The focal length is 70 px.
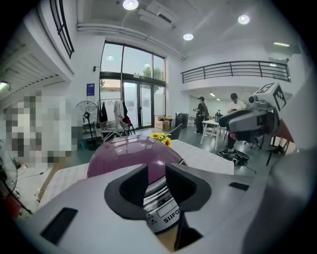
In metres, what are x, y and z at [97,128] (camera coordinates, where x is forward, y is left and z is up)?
(2.413, 2.233, -0.043)

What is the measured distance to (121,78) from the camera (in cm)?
275.7

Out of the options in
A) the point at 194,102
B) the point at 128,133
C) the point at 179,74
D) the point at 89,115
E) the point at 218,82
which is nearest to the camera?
the point at 89,115

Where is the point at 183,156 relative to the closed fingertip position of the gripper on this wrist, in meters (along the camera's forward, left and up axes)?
(0.430, -0.203, -0.171)

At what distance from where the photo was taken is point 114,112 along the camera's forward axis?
2.84 metres

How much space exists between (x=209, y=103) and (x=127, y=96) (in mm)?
6543

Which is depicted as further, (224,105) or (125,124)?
(224,105)

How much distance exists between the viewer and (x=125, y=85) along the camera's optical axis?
9.826 ft

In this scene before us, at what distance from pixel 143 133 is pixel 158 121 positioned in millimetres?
1028

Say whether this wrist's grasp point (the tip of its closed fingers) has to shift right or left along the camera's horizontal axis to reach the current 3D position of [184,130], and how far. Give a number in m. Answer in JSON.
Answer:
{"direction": "right", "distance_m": 1.540}

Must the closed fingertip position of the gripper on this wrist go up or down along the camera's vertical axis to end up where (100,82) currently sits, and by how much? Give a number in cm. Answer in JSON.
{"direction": "up", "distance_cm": 187.1}

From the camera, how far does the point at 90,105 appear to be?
2.10 m

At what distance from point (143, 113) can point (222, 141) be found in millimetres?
3820

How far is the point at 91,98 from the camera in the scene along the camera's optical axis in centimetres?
209.1

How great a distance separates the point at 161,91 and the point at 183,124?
2.40 m

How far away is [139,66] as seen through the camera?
3130mm

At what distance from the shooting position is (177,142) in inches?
30.62

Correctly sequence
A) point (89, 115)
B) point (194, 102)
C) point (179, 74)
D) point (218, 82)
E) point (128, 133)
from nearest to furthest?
point (89, 115), point (128, 133), point (218, 82), point (179, 74), point (194, 102)

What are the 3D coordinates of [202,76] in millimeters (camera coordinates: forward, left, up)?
(3487, -2701, 2993)

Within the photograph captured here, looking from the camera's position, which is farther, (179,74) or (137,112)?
(179,74)

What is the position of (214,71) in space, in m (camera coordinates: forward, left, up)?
(2.863, -3.154, 3.023)

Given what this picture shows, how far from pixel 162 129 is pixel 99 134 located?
2891 millimetres

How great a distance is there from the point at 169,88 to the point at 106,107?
3.65 m

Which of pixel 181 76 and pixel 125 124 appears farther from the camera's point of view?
pixel 181 76

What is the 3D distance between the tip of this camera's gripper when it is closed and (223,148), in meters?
2.83

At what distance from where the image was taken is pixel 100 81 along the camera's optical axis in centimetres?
230.8

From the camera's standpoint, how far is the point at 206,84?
3.43 metres
